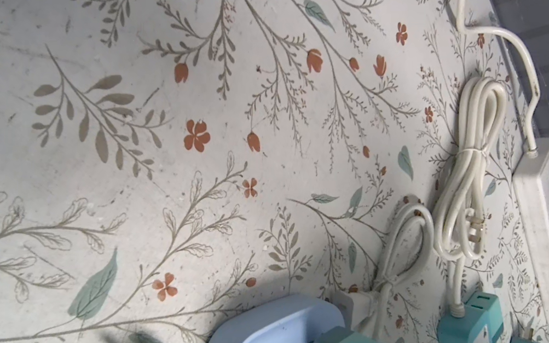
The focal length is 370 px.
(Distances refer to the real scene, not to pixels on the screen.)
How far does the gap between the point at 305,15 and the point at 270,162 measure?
95mm

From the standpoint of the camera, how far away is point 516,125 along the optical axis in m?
0.50

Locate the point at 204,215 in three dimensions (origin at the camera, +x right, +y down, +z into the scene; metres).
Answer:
(-0.040, 0.024, 0.208)

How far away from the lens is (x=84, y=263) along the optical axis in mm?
165

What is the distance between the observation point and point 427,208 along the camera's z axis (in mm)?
365

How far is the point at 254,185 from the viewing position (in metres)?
0.23

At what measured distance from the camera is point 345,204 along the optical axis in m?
0.29

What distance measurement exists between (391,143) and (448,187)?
9.7cm

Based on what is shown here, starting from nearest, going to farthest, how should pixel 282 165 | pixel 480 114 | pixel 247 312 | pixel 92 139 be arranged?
pixel 92 139, pixel 247 312, pixel 282 165, pixel 480 114

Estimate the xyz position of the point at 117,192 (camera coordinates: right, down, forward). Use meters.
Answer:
(-0.078, 0.010, 0.178)

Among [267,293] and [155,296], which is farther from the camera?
[267,293]

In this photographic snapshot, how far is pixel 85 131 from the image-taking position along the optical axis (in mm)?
170

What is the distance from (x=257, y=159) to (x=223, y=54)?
60mm

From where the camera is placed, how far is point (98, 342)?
0.549 feet

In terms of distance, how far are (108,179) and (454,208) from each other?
330 mm

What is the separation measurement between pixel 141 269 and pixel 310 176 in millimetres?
130

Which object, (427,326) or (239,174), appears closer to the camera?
(239,174)

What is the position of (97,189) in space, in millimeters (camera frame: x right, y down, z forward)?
(-85, 8, 172)

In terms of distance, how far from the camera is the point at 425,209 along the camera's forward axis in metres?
0.34

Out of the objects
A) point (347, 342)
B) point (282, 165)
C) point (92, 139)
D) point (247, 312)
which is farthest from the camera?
point (282, 165)

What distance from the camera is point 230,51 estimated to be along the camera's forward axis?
223 mm

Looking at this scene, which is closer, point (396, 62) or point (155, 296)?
point (155, 296)

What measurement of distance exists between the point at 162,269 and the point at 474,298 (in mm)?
380
